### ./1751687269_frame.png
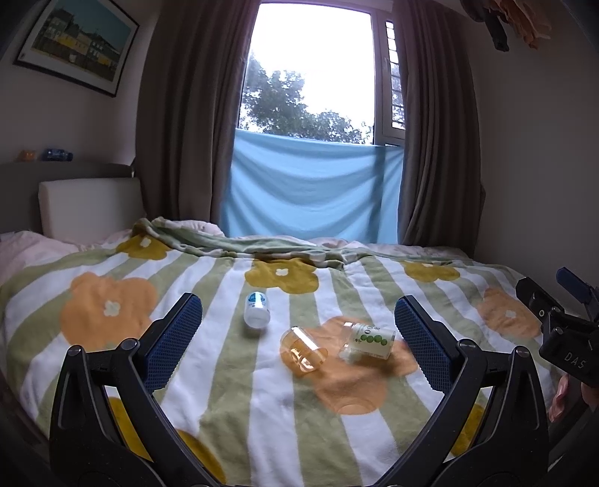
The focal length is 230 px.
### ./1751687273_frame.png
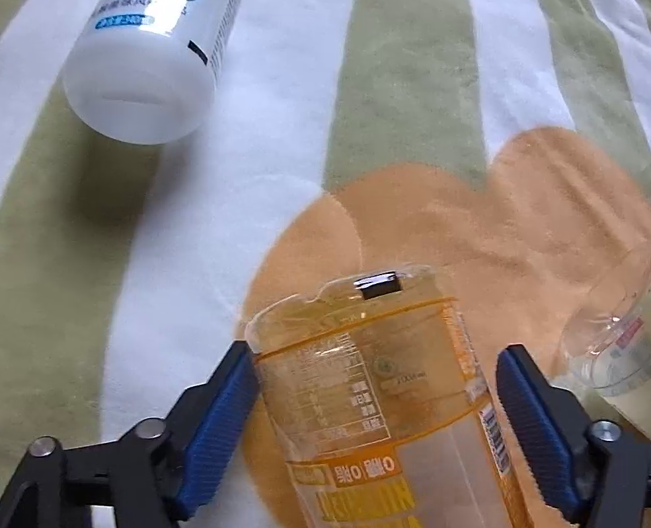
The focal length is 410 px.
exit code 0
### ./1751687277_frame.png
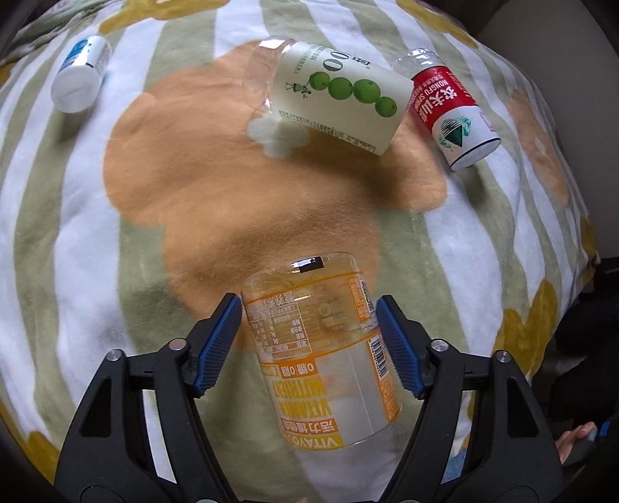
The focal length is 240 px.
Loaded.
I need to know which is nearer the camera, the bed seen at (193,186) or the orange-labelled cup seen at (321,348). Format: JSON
{"result": "orange-labelled cup"}

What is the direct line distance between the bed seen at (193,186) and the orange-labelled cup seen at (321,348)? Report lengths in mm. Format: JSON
{"result_mm": 120}

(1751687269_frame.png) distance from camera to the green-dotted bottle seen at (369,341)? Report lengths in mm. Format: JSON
{"result_mm": 389}

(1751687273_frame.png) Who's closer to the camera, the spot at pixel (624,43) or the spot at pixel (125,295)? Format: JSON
{"result": "spot at pixel (125,295)"}

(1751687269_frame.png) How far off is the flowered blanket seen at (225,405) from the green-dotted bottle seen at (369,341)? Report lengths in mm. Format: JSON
{"result_mm": 280}

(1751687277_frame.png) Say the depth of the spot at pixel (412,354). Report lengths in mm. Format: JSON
{"result_mm": 70}

